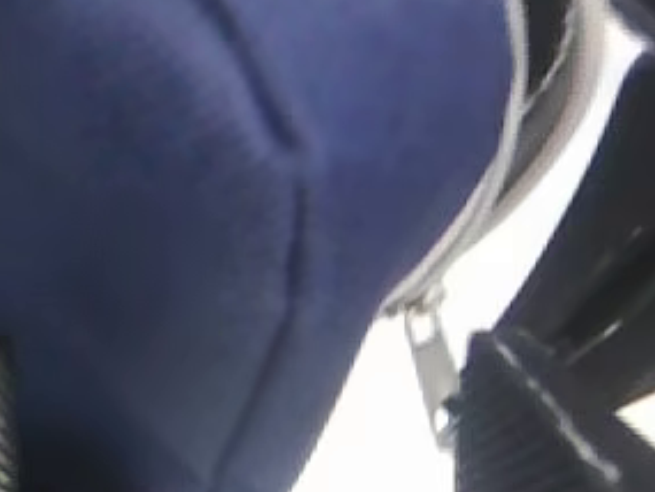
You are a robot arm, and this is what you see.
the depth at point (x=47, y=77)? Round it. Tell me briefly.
The depth of point (x=47, y=77) is 0.10 m.
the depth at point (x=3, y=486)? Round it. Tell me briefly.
The depth of point (x=3, y=486) is 0.11 m.
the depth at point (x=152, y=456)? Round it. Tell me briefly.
The depth of point (x=152, y=456) is 0.12 m.
